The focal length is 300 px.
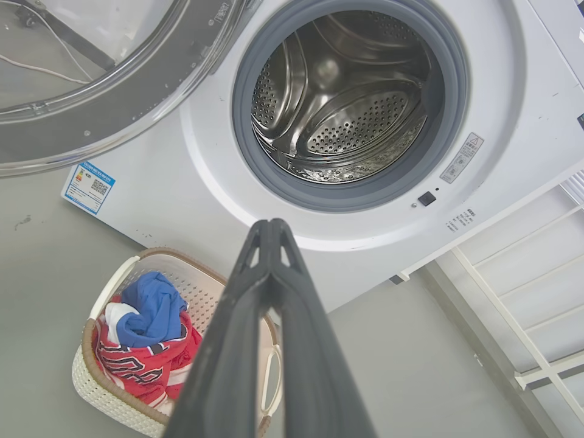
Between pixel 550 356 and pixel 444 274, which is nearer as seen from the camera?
pixel 550 356

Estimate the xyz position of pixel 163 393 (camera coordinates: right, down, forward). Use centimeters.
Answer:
(-18.4, 24.9, 41.7)

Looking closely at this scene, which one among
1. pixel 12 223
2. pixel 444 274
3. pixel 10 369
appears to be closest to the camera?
pixel 10 369

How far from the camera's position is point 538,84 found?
398 mm

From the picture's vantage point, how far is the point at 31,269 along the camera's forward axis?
47.2cm

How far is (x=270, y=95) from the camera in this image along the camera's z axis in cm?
78.4

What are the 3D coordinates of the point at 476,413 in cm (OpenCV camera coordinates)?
(74.4, 78.9, 123.0)

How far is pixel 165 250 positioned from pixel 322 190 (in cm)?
29.5

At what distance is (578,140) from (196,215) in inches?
24.46

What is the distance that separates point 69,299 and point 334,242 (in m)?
0.482

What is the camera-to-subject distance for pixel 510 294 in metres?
1.609

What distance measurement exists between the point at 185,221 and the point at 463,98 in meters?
0.502

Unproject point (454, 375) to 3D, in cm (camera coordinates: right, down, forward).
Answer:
(69.3, 67.1, 131.1)

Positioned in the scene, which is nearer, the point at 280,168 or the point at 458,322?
the point at 280,168

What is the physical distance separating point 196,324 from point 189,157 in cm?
32.9

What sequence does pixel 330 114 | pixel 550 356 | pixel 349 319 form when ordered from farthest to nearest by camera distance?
pixel 550 356 → pixel 349 319 → pixel 330 114

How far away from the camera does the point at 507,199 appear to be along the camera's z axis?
0.502 m

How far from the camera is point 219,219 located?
0.557m

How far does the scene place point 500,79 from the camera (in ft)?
1.347

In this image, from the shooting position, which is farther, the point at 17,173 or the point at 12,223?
the point at 12,223

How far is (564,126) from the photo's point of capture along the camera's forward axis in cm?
42.8

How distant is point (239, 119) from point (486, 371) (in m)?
1.787

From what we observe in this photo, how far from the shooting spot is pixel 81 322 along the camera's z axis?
47.6cm
